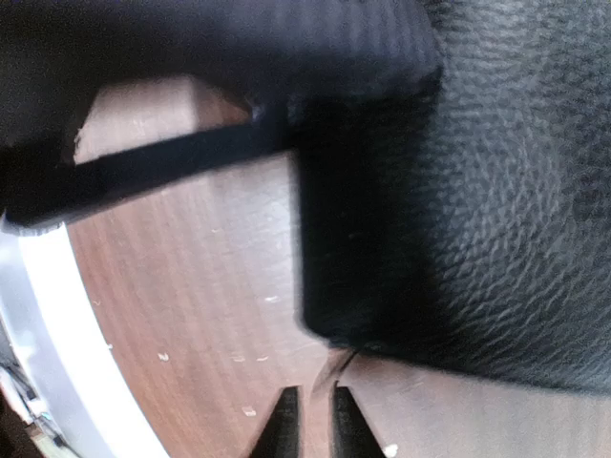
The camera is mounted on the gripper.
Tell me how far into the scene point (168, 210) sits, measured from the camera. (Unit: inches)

Close to 4.8 in.

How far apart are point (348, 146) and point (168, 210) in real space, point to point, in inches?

About 3.1 in, straight-line.

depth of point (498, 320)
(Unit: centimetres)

Roughly 7.9 cm from the viewpoint.

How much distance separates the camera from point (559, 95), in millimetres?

It's roughly 60 mm from the lens.

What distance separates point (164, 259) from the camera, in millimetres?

The camera is 129 mm from point (164, 259).

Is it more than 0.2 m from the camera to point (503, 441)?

No.

